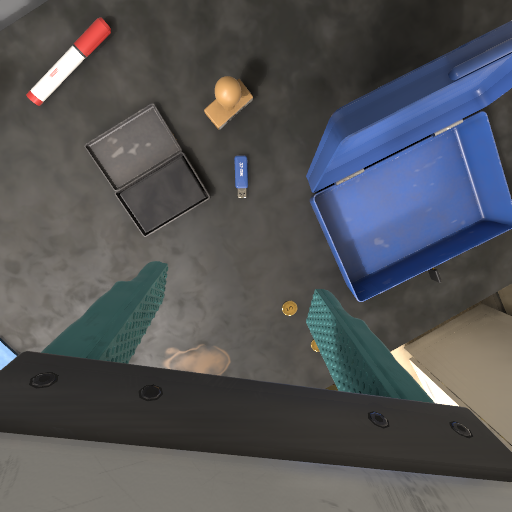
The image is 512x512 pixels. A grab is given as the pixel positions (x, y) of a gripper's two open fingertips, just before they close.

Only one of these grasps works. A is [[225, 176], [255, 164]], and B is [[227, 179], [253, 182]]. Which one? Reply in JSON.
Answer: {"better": "B", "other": "slips"}

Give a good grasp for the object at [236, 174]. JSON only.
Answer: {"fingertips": [[222, 174], [259, 179]]}

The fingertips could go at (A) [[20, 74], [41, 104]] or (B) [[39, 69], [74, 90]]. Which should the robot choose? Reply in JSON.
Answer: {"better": "B", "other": "off_balance"}

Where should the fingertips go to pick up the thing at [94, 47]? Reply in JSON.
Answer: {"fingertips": [[60, 52], [83, 76]]}

